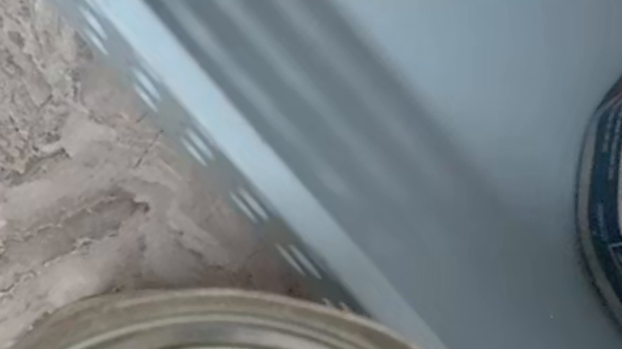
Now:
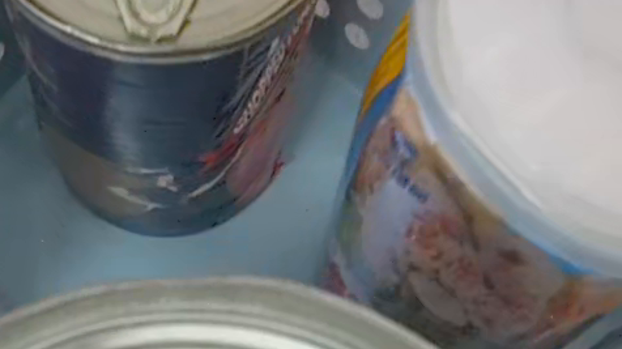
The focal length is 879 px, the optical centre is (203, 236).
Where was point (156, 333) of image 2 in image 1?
moved
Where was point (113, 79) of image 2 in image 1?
out of view
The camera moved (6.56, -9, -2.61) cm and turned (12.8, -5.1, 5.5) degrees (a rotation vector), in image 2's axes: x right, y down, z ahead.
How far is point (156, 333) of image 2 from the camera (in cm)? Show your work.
Same point in image 1: it moved, so can't triangulate
Estimated depth ≈ 8.1 cm
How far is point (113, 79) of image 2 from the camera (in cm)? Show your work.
Same point in image 1: out of view, so can't triangulate
Estimated depth ≈ 17.0 cm
